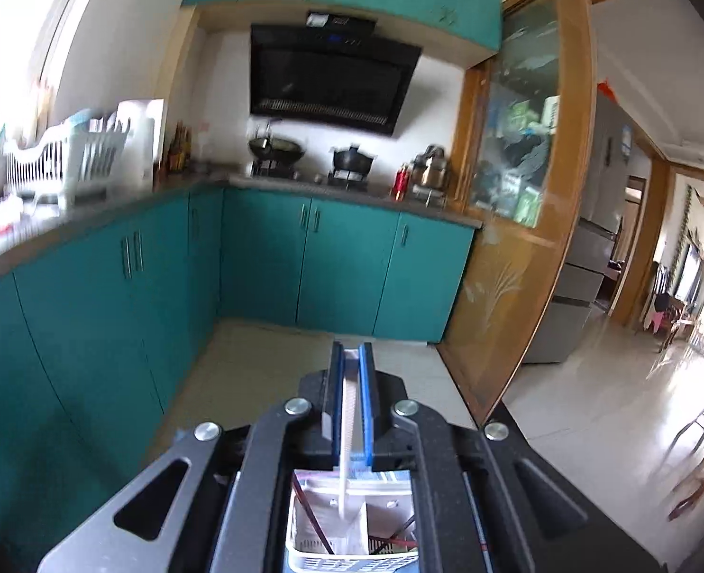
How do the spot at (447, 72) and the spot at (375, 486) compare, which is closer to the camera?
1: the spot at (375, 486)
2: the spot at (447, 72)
1
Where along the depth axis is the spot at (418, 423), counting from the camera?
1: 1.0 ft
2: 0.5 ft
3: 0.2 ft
3
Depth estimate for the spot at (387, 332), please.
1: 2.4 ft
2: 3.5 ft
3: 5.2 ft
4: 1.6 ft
3
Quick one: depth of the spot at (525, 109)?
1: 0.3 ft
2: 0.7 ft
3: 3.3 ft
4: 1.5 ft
3
